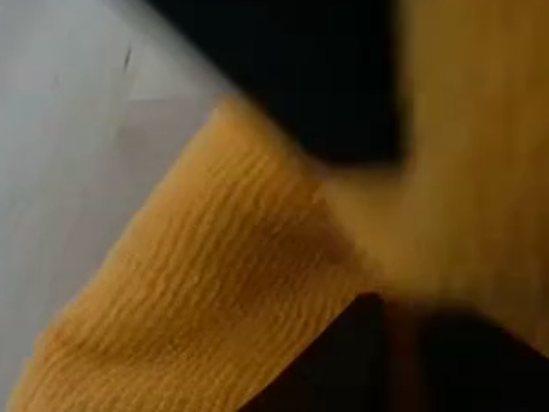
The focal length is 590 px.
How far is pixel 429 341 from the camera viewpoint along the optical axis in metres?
0.092

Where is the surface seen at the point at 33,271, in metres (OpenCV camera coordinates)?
(-0.059, 0.017, 0.156)

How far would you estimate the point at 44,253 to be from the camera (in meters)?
0.159

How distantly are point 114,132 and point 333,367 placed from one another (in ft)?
0.402

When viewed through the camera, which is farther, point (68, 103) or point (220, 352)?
point (68, 103)

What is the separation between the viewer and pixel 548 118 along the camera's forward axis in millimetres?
48

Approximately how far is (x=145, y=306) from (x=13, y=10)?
163 millimetres

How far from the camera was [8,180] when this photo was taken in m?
0.180

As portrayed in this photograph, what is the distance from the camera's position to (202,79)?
0.583 feet

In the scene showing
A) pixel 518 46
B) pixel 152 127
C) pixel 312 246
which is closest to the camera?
pixel 518 46

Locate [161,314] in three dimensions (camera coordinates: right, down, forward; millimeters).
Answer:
(-21, 21, 117)

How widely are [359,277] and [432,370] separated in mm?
30

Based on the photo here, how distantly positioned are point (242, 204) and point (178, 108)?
0.071m

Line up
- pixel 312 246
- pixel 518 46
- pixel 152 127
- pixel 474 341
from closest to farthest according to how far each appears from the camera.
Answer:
pixel 518 46
pixel 474 341
pixel 312 246
pixel 152 127

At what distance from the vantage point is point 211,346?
0.118 m

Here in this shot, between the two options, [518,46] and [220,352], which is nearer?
[518,46]

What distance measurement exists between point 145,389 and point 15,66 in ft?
0.450

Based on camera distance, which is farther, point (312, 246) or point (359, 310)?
point (312, 246)

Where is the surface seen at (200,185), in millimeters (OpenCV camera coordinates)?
(-13, -4, 114)

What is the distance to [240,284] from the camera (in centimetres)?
11.5

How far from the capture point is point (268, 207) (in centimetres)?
11.0

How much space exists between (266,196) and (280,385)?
4.7cm

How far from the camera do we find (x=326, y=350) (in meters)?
0.079
